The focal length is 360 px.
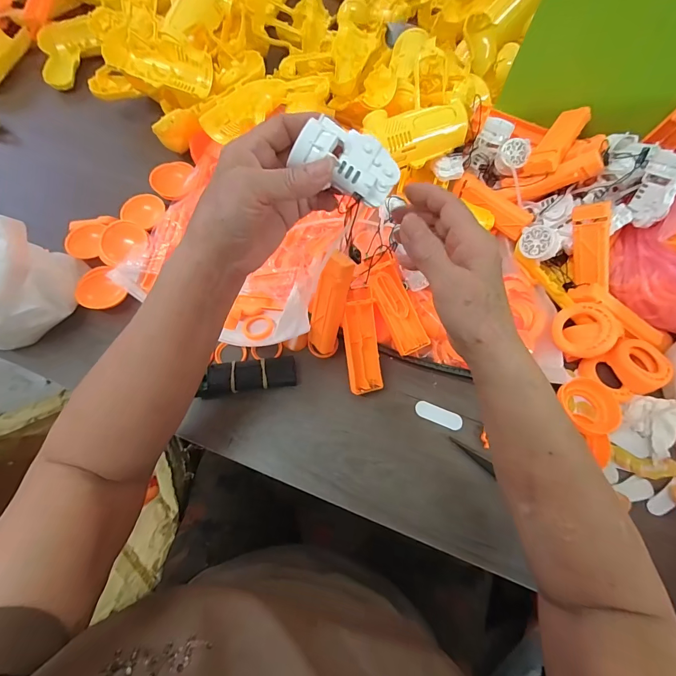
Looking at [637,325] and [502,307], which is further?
[637,325]

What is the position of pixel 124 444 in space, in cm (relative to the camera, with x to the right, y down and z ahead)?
(-15.3, 7.6, 25.5)

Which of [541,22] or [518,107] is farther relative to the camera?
[518,107]

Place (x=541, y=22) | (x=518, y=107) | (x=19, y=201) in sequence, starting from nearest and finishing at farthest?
(x=541, y=22) < (x=518, y=107) < (x=19, y=201)

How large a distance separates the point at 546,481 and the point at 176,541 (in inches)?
19.14

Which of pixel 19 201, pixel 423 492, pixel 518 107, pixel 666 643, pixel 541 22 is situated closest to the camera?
pixel 666 643

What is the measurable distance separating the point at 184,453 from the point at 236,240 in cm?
46.1

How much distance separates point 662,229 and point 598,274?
0.220ft

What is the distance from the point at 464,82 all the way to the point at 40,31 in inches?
26.64

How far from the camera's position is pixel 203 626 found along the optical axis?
21.6 centimetres

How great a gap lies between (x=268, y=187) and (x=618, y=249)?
1.350ft

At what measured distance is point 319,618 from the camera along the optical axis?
0.817 ft

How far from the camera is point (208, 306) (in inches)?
9.76

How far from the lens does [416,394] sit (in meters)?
0.397

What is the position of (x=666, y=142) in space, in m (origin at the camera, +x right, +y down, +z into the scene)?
(0.388, -0.231, 0.420)

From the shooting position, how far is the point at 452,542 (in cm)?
34.2

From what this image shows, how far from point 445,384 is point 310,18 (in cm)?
60.1

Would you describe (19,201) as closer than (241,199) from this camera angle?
No

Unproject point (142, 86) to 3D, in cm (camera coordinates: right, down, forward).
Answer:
(-26.3, -33.9, 47.8)

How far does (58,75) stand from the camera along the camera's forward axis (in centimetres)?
54.8

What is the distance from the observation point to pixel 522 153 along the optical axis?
1.384ft

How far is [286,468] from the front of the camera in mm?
368

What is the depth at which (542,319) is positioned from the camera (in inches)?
15.46
